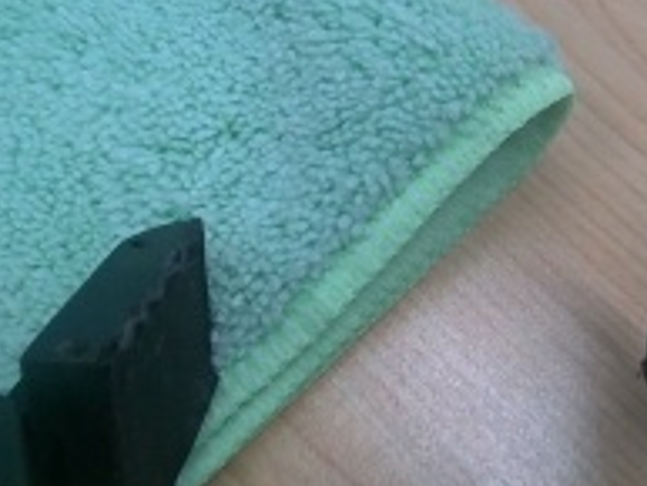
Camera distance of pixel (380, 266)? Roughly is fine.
Approximately 0.09 metres

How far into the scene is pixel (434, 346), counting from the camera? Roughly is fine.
Approximately 0.11 metres

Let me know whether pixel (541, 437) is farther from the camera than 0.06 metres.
Yes

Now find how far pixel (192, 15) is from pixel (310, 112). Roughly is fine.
Approximately 0.03 metres

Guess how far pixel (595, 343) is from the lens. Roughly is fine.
Approximately 0.11 metres

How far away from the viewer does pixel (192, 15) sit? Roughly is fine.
Approximately 0.11 metres

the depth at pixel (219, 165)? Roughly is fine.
Approximately 0.09 metres

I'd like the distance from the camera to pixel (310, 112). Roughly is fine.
Approximately 0.09 metres

